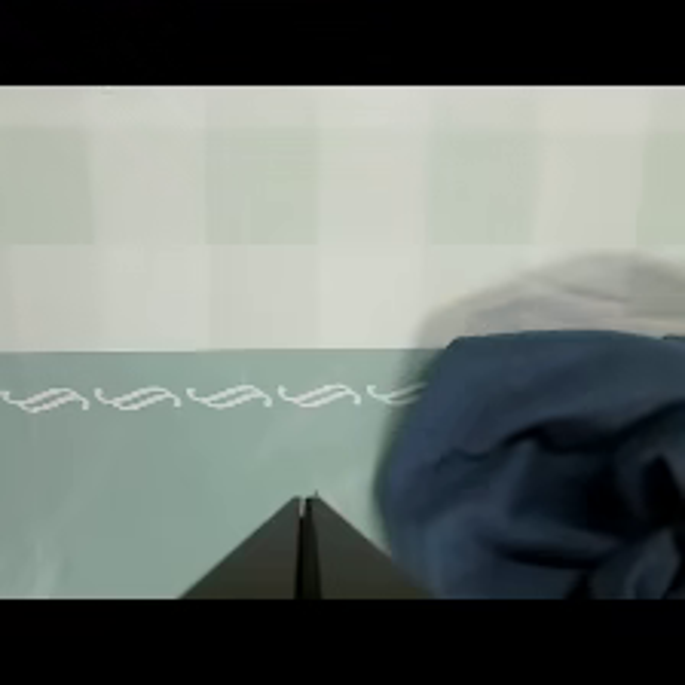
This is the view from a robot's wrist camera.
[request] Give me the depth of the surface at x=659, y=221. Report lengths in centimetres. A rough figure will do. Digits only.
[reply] 28
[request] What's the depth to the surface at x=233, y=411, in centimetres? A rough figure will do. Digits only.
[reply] 30
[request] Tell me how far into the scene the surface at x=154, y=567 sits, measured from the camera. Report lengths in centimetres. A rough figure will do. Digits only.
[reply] 32
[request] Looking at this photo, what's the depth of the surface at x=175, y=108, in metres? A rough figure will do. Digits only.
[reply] 0.26
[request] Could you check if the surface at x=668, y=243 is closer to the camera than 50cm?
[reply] yes
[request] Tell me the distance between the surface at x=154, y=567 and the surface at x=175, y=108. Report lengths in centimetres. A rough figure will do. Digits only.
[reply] 19
